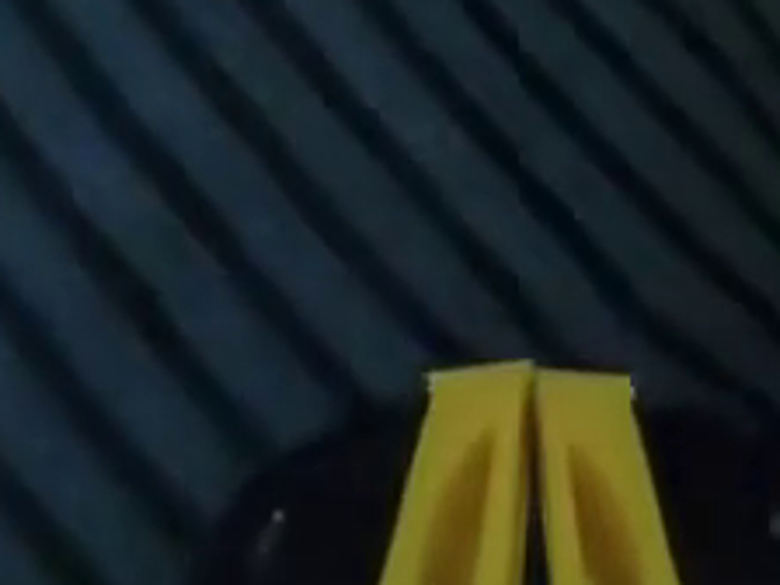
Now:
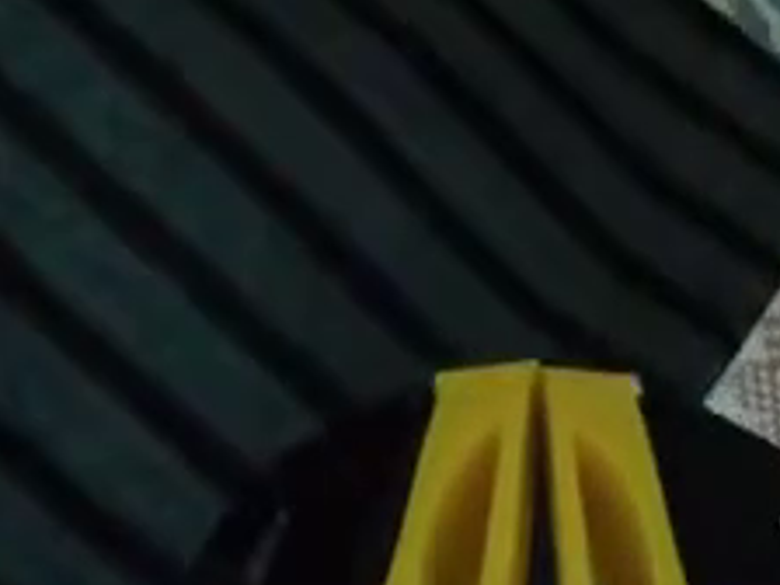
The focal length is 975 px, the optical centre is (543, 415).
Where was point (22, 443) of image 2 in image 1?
[567, 88]
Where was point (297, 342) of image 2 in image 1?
[745, 80]
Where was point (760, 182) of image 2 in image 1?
out of view
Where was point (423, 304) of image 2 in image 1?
out of view
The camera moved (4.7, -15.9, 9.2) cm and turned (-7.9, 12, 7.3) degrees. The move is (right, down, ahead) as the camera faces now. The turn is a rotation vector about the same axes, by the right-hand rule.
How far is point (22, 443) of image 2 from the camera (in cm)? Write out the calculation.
Match in image 1: (567, 88)
Lens distortion: too large to triangulate
Depth ≈ 21.0 cm
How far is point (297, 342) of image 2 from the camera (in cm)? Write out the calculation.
Match in image 1: (745, 80)
Lens distortion: too large to triangulate
Depth ≈ 24.4 cm
